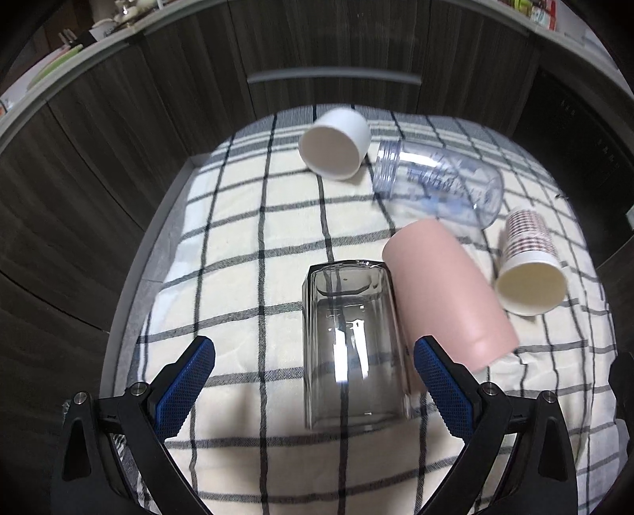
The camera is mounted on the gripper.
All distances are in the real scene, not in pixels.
Question: Could you work out the distance between pixel [242, 157] and pixel [295, 464]? Roughly is fine. Answer in a sentence.
Answer: The segment joining pixel [242, 157] and pixel [295, 464] has a length of 0.34 metres.

Question: Pixel [484, 98] vs pixel [295, 464]: is the first one nearer the camera?
Answer: nope

Question: Quick one: depth of pixel [208, 254]? Roughly is fine. Answer in a sentence.
Answer: Along the camera's viewing axis, pixel [208, 254] is 0.22 metres out.

Question: How far does the camera sit from pixel [120, 252]? Roughly is fine. Answer in a sentence.
Answer: By my estimate, pixel [120, 252] is 0.66 metres from the camera.

